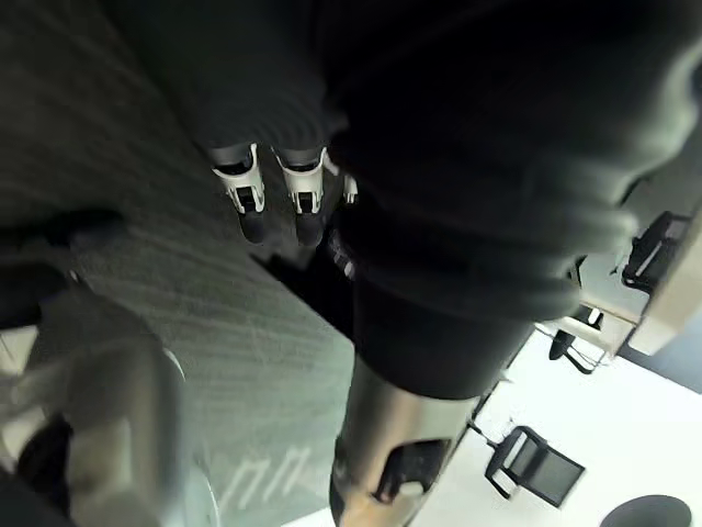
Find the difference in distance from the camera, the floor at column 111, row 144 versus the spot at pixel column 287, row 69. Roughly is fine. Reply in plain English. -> 19 in farther.
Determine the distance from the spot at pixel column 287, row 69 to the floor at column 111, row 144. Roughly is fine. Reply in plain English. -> About 25 in, straight-line.
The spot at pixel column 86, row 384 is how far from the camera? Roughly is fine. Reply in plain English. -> Depth: 8 in.
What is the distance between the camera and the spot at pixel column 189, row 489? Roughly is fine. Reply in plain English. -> About 8 in from the camera.
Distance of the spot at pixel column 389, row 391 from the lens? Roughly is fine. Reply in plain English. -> Depth: 5 in.
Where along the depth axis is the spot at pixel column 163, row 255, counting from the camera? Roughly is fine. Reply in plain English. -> Its depth is about 27 in.
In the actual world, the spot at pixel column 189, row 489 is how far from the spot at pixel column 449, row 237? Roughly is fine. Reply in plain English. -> 9 in
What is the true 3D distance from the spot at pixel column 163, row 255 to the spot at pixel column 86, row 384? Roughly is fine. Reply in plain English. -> It comes to 22 in.
